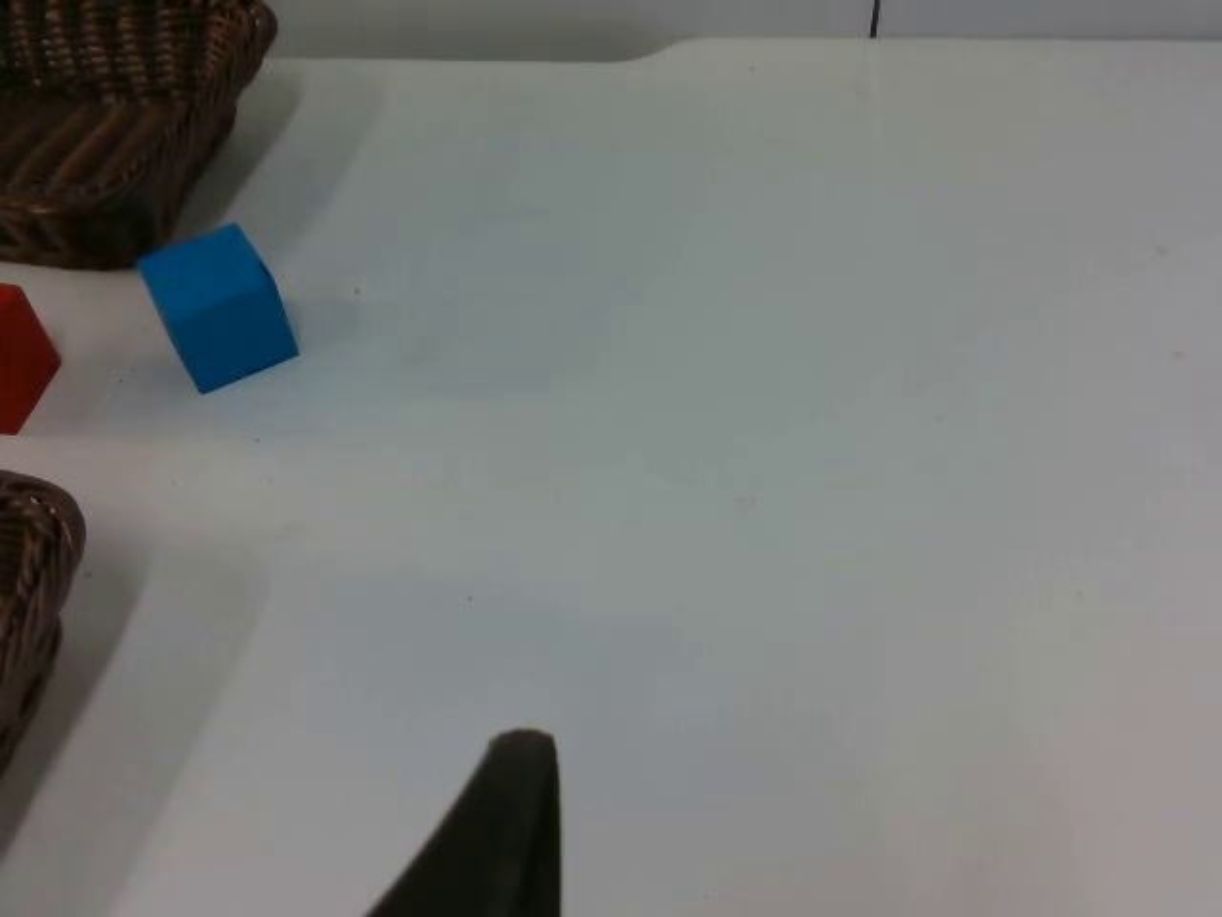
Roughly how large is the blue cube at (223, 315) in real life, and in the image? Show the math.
True span ≈ 6.7 cm
Edge pixels: (191, 240), (249, 376)
Apparent span = sqrt((249 - 191)^2 + (376 - 240)^2) = 148 px
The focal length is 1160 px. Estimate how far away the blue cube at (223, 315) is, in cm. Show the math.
Depth = focal length * true span / apparent span = 1160 * 6.7 / 148 = 52.5 cm
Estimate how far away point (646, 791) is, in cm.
40.9
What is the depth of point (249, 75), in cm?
63.1
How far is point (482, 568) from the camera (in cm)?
47.6
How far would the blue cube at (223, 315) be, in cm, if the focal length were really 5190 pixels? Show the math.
Depth = focal length * true span / apparent span = 5190 * 6.7 / 148 = 235.0 cm
